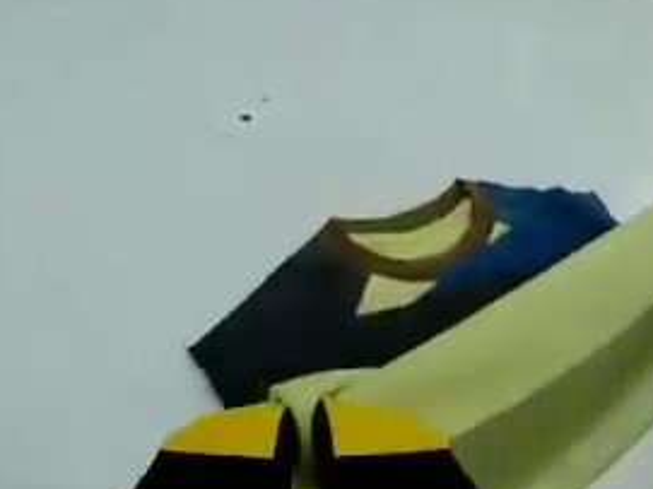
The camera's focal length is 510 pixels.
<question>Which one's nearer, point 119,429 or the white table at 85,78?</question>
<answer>point 119,429</answer>
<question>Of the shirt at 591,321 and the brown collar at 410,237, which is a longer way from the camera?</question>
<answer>brown collar</answer>
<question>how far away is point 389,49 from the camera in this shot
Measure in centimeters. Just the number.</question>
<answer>55.5</answer>
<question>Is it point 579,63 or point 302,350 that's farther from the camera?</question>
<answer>point 579,63</answer>
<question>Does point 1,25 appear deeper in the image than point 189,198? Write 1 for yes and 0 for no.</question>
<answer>1</answer>
